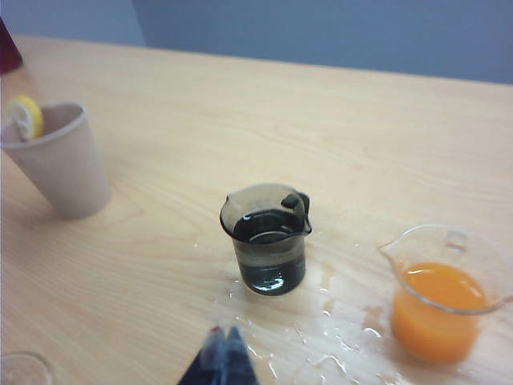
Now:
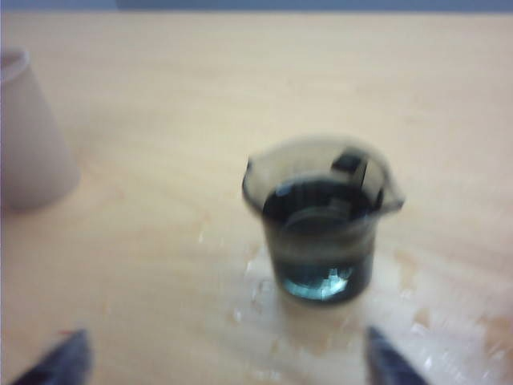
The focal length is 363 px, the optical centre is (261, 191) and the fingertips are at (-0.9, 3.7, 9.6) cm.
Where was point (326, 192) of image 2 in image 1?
[277, 221]
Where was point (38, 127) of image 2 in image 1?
[87, 160]
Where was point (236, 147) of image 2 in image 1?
[228, 177]
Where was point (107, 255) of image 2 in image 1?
[129, 254]
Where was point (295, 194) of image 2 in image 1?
[257, 221]
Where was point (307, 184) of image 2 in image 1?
[265, 214]
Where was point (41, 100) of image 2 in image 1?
[90, 140]
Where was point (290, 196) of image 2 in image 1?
[253, 223]
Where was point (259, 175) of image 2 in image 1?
[233, 206]
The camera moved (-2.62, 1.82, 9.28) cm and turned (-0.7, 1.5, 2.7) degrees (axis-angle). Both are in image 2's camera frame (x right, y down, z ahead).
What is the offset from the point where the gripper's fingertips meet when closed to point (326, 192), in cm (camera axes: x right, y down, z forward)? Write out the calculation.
Same point in image 1: (277, 221)
Lens distortion: small
Without the rotation = (277, 221) rotated by (0.7, -1.5, -2.7) degrees = (269, 216)
Shift in x = 269 - 326 = -57 px
Pixels from centre = 269 - 261 = 8 px
Depth = (focal length * move right - pixels from centre * move ahead) / shift = (363 * (-2.62) - 8 * 9.28) / (-57) = (-951.06 - 74.24) / (-57) = -1025.3 / (-57) = 18.0 cm
Right of the camera = (x - centre x) * depth / focal length = (326 - 261) * 18.0 / 363 = 3.2 cm
Down from the camera = (y - centre y) * depth / focal length = (192 - 191) * 18.0 / 363 = 0.0 cm
Offset = (right, down, depth) - fingertips = (3.2, 0.0, 18.0) - (-0.9, 3.7, 9.6) = (4.1, -3.7, 8.4) cm
Between the fingers? no
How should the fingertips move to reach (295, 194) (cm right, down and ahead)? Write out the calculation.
Same point in image 1: (257, 221)
Lens distortion: small
Without the rotation = (257, 221) rotated by (0.7, -1.5, -2.7) degrees = (249, 217)
Shift in x = 249 - 295 = -46 px
Pixels from centre = 249 - 261 = -12 px
Depth = (focal length * move right - pixels from centre * move ahead) / shift = (363 * (-2.62) - (-12) * 9.28) / (-46) = (-951.06 - (-111.36)) / (-46) = -839.7 / (-46) = 18.3 cm
Right of the camera = (x - centre x) * depth / focal length = (295 - 261) * 18.3 / 363 = 1.7 cm
Down from the camera = (y - centre y) * depth / focal length = (194 - 191) * 18.3 / 363 = 0.2 cm
Offset = (right, down, depth) - fingertips = (1.7, 0.2, 18.3) - (-0.9, 3.7, 9.6) = (2.6, -3.5, 8.7) cm
Between the fingers? no
